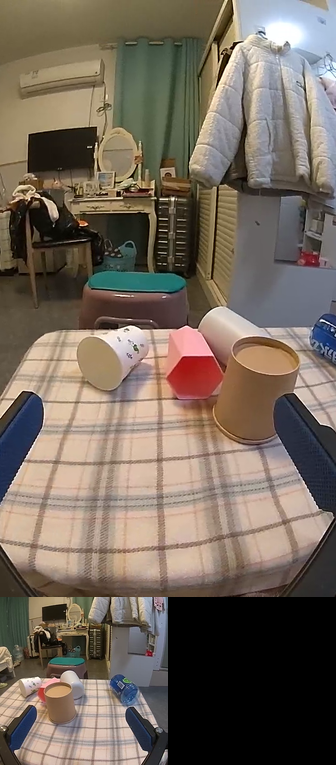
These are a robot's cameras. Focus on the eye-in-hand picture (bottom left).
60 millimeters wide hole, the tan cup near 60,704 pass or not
No

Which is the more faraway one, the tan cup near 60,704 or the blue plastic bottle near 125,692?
The blue plastic bottle

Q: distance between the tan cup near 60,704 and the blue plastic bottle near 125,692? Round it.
Around 8 inches

